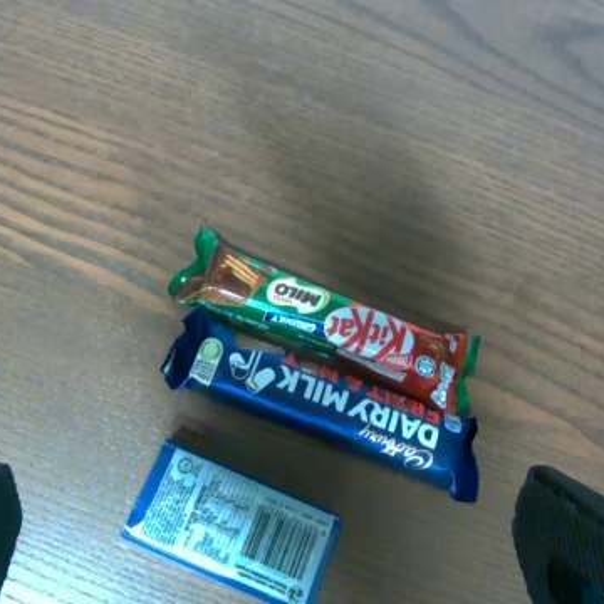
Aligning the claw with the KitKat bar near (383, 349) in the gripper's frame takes 5.2 centimetres to the right and 5.0 centimetres down.
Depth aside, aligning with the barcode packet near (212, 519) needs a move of 1.8 centimetres to the left and 9.1 centimetres down.
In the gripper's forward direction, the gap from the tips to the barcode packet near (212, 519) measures 7.7 centimetres.
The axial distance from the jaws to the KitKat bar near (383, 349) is 13.2 centimetres.
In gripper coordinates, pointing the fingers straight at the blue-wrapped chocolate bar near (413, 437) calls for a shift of 6.4 centimetres to the right and 8.0 centimetres down.
